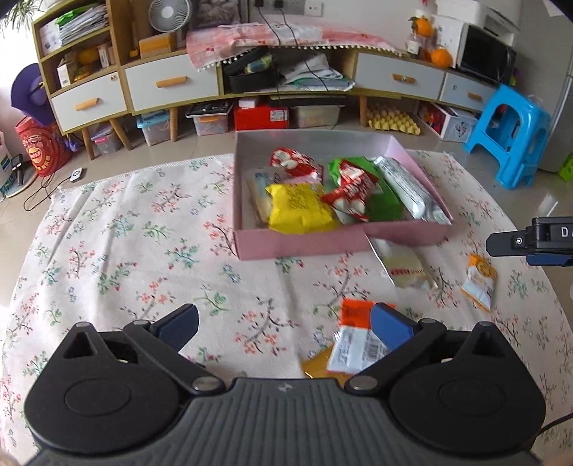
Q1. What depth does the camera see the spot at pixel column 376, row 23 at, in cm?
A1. Maybe 90.1 centimeters.

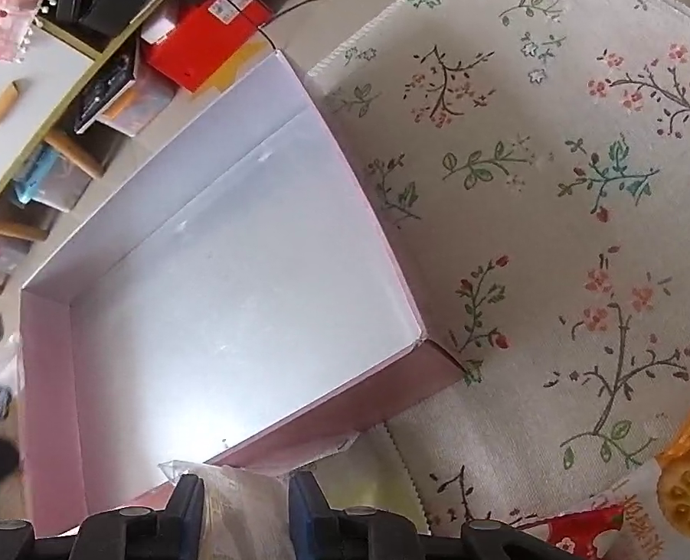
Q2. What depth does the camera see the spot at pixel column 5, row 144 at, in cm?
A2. Maybe 94.2 centimeters.

